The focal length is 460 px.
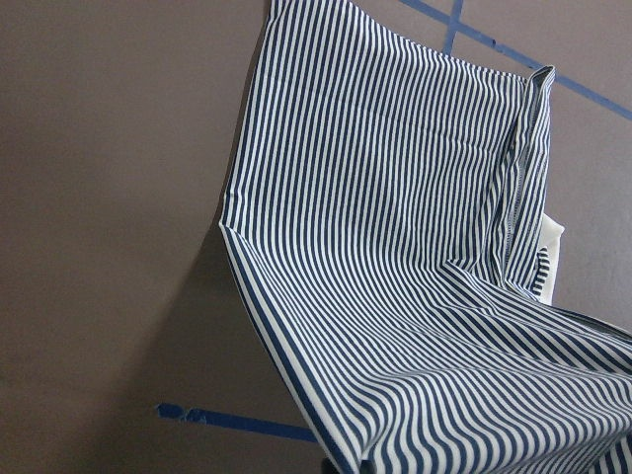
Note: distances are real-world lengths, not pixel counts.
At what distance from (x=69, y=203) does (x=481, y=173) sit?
0.35m

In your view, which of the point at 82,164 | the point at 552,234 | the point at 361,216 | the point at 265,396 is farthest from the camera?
the point at 552,234

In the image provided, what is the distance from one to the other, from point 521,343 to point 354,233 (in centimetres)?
15.5

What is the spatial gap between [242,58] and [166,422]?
0.29 metres

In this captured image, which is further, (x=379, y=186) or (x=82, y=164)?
(x=379, y=186)

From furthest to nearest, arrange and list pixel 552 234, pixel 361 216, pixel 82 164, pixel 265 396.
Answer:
1. pixel 552 234
2. pixel 361 216
3. pixel 265 396
4. pixel 82 164

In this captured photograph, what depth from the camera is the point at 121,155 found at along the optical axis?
0.34 meters

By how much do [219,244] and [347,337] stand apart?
0.424 feet

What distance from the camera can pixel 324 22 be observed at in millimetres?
386

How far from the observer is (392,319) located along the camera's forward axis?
351mm

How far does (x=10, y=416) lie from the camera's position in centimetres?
31.5

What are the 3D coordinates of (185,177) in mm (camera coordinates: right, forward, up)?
(-102, 358, 49)

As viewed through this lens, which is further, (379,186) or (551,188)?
(551,188)

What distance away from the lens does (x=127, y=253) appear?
1.128 feet

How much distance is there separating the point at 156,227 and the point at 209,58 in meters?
0.14

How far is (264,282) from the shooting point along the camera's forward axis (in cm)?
29.0

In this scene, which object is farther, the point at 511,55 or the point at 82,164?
the point at 511,55

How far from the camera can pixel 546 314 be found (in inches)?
14.78

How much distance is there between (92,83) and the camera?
340 mm

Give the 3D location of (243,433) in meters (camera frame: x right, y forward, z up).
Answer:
(-0.058, 0.365, -0.154)

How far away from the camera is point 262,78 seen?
14.74 inches

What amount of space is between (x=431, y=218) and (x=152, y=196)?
239 millimetres

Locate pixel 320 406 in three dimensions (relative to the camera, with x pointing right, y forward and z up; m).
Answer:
(0.002, 0.199, -0.072)
